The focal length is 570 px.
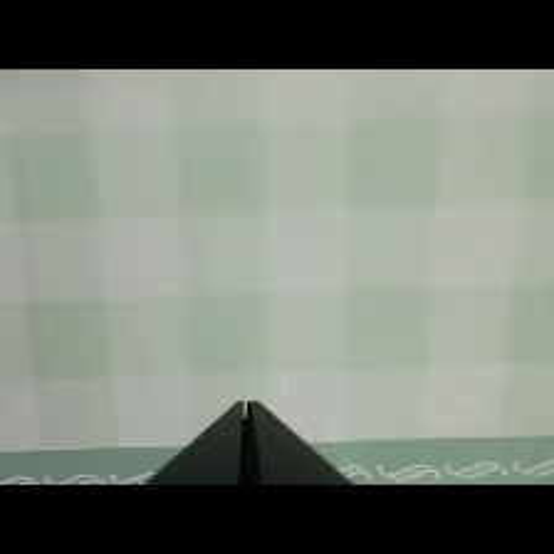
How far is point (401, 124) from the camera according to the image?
0.27 metres

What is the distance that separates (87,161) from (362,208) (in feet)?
0.45

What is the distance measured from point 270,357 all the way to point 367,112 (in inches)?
5.15

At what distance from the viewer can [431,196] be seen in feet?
0.93

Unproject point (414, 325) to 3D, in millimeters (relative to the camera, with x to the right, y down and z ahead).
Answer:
(91, 9, 296)

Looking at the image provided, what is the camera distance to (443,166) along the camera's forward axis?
279 millimetres

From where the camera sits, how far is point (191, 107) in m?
0.27

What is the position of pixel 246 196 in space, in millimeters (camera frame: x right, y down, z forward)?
(3, -55, 282)

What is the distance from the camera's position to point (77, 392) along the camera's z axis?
303 millimetres

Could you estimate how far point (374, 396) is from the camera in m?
0.30

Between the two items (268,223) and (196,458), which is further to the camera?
(268,223)

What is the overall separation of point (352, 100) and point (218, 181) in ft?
0.24

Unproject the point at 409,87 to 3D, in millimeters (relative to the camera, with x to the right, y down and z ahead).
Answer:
(80, -105, 270)

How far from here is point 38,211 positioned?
28.4cm

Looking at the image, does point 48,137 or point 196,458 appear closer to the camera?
point 196,458

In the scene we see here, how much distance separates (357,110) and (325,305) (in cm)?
9.7

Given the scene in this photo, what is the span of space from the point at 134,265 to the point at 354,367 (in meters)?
0.13

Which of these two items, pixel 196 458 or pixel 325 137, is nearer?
pixel 196 458

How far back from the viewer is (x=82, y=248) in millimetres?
287

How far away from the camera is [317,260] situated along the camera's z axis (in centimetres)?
28.9

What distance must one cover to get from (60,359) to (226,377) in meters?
0.09
